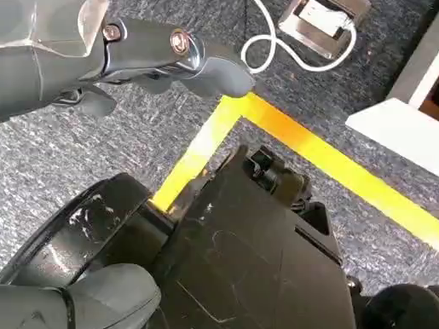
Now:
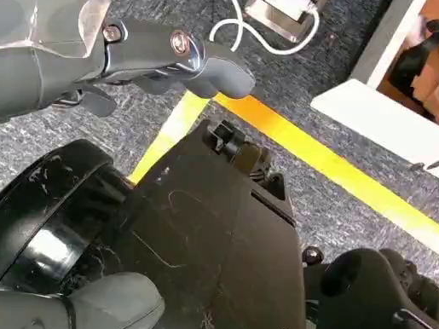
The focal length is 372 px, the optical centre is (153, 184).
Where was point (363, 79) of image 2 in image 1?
[404, 98]
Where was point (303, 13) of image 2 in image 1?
[340, 29]
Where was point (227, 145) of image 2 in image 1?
[266, 172]
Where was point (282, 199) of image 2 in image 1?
[326, 233]
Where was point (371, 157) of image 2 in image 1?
[410, 178]
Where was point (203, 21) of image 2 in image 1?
[235, 37]
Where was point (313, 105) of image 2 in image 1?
[348, 123]
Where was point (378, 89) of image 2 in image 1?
[421, 108]
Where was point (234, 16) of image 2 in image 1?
[267, 32]
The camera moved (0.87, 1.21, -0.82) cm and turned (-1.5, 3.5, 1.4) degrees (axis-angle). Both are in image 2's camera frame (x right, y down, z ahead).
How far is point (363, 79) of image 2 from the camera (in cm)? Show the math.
Same point in image 1: (404, 98)
Lens distortion: small
Without the rotation = (404, 98) rotated by (1.5, -3.5, -1.4) degrees = (371, 85)
Parallax in x = 371 − 363 = 8 px, too small to triangulate
Depth ≈ 53.8 cm
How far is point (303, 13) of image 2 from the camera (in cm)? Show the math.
Same point in image 1: (340, 29)
Lens distortion: small
Without the rotation = (340, 29) rotated by (1.5, -3.5, -1.4) degrees = (310, 18)
Parallax in x = 310 − 303 = 7 px, too small to triangulate
Depth ≈ 63.0 cm
